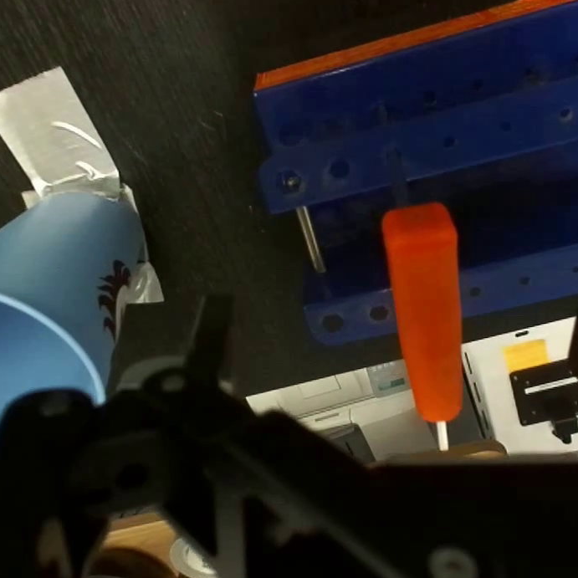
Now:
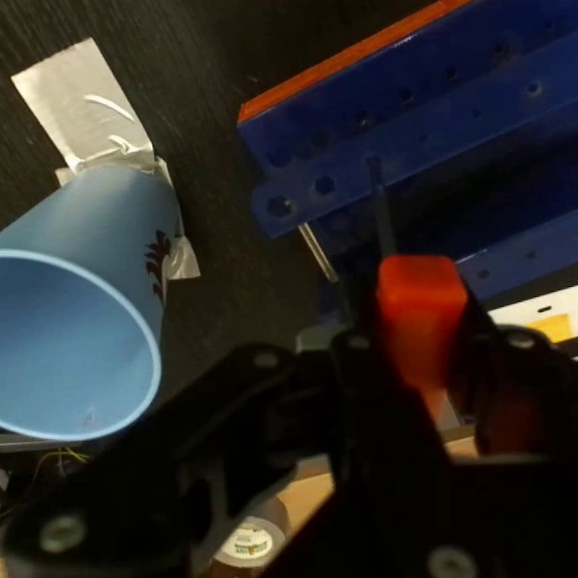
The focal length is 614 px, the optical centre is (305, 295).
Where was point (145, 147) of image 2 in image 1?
[112, 174]
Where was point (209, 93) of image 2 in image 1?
[176, 125]
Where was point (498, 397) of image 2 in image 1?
on the gripper
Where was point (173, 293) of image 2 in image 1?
[136, 316]
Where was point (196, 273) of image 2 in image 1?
[159, 297]
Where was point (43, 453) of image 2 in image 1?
hidden
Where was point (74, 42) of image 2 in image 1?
[42, 69]
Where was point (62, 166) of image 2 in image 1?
[28, 188]
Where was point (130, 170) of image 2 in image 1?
[95, 197]
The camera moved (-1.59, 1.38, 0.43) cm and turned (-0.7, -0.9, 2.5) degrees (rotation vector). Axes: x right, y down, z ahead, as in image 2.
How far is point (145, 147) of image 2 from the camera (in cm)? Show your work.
In image 1: (112, 174)
Lens distortion: small
With the camera's turn undone = (112, 174) rotated by (0.7, 0.9, -2.5) degrees = (117, 175)
Disparity in x = 117 - 145 = -28 px
Pixels from centre = 117 - 305 = -188 px
Depth = (focal length * move right - pixels from centre * move ahead) / disparity = (614 * (-1.59) - (-188) * 0.43) / (-28) = (-976.26 - (-80.84)) / (-28) = -895.42 / (-28) = 32.0 cm
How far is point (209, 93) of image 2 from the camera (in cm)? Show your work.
In image 1: (176, 125)
Lens distortion: small
With the camera's turn undone = (176, 125) rotated by (0.7, 0.9, -2.5) degrees = (178, 123)
Disparity in x = 178 - 209 = -31 px
Pixels from centre = 178 - 305 = -127 px
Depth = (focal length * move right - pixels from centre * move ahead) / disparity = (614 * (-1.59) - (-127) * 0.43) / (-31) = (-976.26 - (-54.61)) / (-31) = -921.65 / (-31) = 29.7 cm
